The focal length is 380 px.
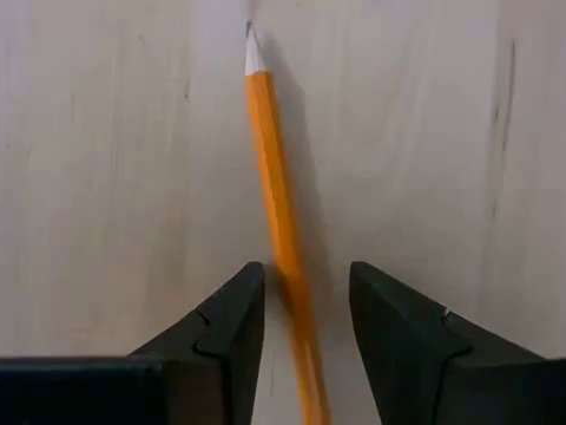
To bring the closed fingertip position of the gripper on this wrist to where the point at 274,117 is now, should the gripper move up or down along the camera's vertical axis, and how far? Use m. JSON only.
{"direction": "up", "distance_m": 0.047}

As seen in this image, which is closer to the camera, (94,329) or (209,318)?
(209,318)

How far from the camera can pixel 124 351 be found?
112mm

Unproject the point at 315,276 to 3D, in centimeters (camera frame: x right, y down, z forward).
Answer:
(1.0, 2.0, 11.7)

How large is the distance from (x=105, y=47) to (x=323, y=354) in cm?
11.0

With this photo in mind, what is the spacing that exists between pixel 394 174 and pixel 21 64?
11.1 centimetres

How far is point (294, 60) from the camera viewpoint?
11.2 centimetres

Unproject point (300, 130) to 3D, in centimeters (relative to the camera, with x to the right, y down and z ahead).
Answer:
(0.5, -2.4, 11.4)

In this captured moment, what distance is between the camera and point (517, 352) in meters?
0.061

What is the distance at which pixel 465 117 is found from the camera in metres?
0.120

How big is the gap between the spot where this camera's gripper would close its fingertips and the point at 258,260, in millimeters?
18

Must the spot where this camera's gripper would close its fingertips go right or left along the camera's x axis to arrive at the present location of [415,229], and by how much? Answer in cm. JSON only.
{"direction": "right", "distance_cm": 3.3}

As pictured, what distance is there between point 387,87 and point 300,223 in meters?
0.049

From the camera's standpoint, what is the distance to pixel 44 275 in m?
0.107

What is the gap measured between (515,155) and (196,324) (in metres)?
0.113

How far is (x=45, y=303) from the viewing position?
10.8 cm

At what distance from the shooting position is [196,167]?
11.1cm

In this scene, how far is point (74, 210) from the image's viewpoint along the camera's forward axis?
0.107 m

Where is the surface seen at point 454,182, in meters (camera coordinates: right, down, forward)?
(0.054, -0.009, 0.121)

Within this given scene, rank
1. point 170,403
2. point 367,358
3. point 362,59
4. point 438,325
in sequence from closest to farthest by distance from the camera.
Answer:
1. point 170,403
2. point 438,325
3. point 367,358
4. point 362,59

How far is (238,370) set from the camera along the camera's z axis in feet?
0.214

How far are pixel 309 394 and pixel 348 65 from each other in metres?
0.099

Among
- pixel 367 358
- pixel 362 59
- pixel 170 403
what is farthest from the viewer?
pixel 362 59

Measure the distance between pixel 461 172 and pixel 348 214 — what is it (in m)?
0.039

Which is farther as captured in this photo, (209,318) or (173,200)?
(173,200)

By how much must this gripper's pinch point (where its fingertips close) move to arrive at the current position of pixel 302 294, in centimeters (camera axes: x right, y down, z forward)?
(-0.3, 0.4, 0.2)
